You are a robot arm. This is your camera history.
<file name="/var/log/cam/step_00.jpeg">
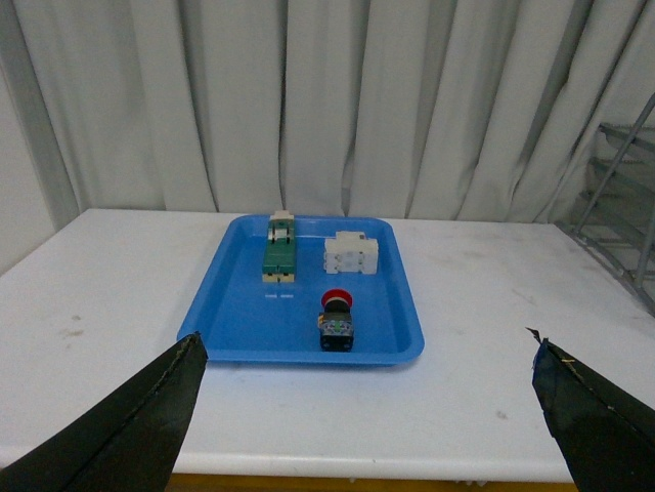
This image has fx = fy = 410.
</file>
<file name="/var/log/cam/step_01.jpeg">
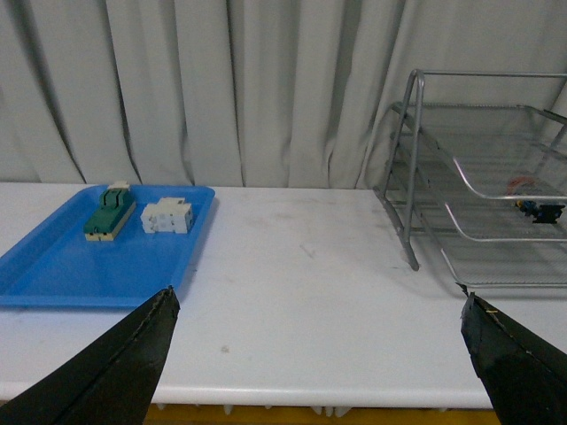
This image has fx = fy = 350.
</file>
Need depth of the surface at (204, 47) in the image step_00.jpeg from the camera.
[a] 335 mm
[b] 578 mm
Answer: b
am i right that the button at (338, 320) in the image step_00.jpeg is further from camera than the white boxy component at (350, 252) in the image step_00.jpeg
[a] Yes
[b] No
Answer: b
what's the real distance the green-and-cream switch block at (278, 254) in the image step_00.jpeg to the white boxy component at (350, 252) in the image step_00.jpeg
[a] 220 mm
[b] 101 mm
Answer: b
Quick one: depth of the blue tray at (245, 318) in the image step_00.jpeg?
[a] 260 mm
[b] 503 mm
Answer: b
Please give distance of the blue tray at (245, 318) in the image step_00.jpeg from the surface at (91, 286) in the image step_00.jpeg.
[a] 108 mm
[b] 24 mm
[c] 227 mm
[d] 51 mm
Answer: c
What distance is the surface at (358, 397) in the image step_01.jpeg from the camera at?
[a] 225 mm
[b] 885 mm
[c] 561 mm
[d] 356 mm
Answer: d
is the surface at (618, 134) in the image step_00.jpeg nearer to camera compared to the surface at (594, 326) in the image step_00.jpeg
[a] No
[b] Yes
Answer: a
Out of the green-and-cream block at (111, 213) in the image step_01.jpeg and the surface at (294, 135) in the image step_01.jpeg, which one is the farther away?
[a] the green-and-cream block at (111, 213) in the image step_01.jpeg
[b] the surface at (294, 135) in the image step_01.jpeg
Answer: b
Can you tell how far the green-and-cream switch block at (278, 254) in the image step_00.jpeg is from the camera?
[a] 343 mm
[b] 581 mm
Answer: b
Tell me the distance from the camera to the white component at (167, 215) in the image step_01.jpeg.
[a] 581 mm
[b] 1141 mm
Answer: a
